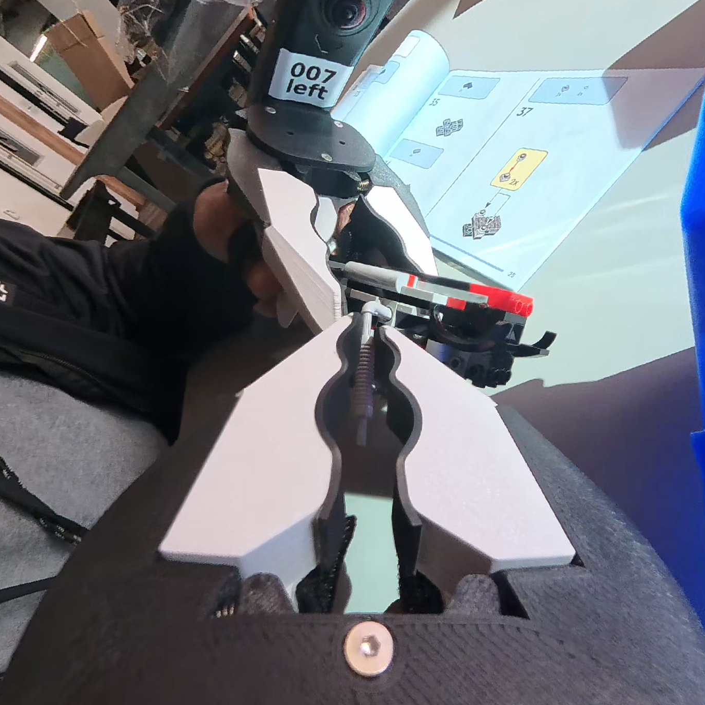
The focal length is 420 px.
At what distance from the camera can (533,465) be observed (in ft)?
0.260

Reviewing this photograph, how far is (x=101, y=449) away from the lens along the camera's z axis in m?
0.334

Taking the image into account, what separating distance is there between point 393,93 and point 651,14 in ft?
0.533

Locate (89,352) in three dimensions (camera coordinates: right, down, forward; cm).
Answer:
(-22.1, 0.0, 36.2)

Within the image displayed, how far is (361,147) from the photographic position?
24.1cm

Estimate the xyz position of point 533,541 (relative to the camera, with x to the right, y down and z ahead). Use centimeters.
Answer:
(2.9, 3.1, 6.6)

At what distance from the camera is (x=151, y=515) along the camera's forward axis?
70 millimetres

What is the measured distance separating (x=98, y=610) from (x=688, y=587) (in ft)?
0.475

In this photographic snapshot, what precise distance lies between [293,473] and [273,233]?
0.410 ft

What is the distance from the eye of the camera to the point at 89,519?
0.293 metres

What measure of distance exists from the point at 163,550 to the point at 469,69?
36.9cm

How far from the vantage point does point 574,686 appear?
4.6cm

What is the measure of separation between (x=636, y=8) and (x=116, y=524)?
332mm

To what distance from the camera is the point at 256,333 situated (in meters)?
0.356

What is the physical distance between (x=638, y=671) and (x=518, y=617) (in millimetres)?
15

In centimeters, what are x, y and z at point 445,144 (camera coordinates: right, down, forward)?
(6.5, -14.5, 29.1)

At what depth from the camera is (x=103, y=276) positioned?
1.331 feet

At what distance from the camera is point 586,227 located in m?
0.187
